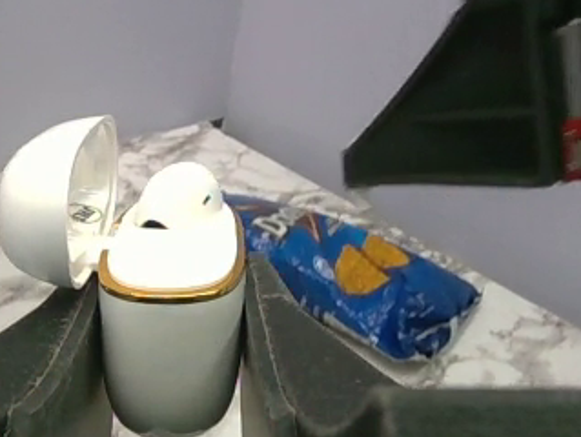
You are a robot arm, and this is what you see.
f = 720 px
what is distance of the white charging case at column 170, row 345 to the camera
[m] Leave out the unit. Answer: 0.106
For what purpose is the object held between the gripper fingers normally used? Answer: It is normally used to store and charge wireless earbuds.
Judge whether the point at column 356, row 37 lies more than 0.4 m away from the camera. Answer: Yes.
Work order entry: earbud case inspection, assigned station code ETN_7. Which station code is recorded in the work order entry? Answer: ETN_7
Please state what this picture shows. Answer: An open white earbud case with gold trim is held between dark gripper fingers, with a blue snack bag lying on a marble-patterned surface behind it.
Depth estimate for the point at column 543, row 77, please. [m] Leave out the unit. Answer: 0.238
Measure the straight-line distance from the point at column 470, row 86 to the white charging case at column 170, row 345. [m] Leave out the unit. Answer: 0.182
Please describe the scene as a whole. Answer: Dark gripper parts extend into the view from the bottom and the upper right, and an open white case with a gold-coloured rim is positioned in the lower left. A blue snack bag printed with orange-yellow chips rests on a white and brown marble-patterned surface. Plain pale walls meet at a corner in the background.
